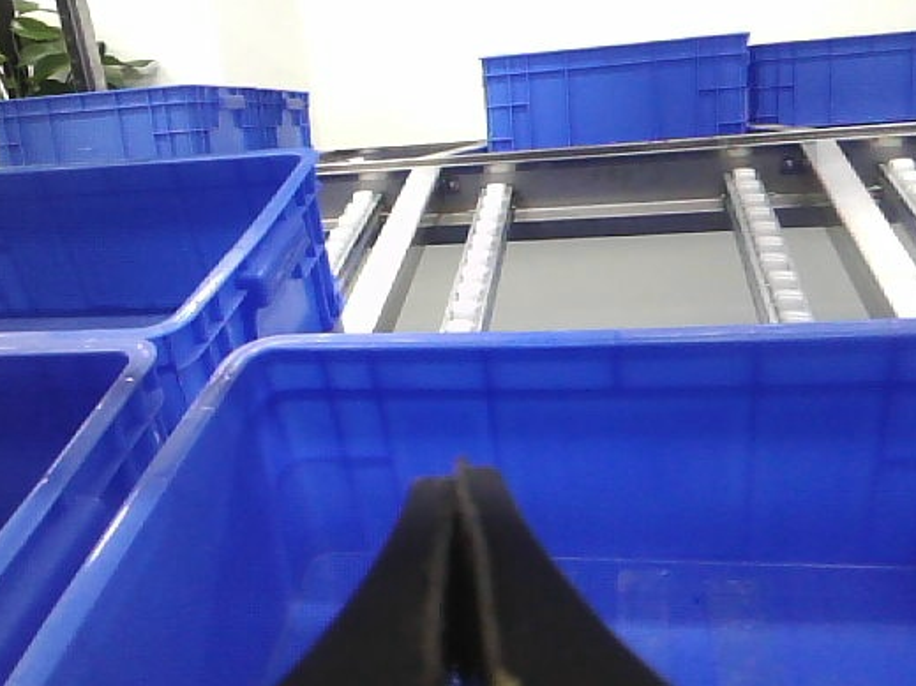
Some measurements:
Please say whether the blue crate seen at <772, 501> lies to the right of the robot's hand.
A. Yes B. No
A
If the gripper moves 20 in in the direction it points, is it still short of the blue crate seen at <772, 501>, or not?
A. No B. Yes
A
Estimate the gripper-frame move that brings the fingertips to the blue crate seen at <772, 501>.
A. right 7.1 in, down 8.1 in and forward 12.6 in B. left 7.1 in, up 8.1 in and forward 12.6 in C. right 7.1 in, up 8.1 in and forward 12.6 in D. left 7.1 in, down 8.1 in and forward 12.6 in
A
